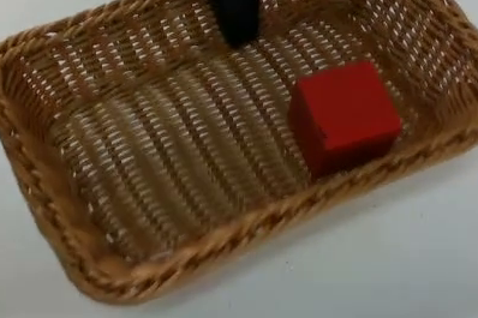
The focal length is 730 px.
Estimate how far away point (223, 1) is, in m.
0.47
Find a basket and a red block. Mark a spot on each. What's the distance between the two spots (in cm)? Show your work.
Basket: pixel (145, 136), depth ≈ 54.3 cm
Red block: pixel (344, 115), depth ≈ 50.1 cm
Offset across the image ≈ 13.9 cm
Depth offset = 54.3 − 50.1 = 4.2 cm
Distance = √(offset across the image² + depth offset²) = √(13.9² + 4.2²) = 14.5 cm
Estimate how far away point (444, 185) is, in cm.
55.9
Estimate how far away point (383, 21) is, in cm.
58.6
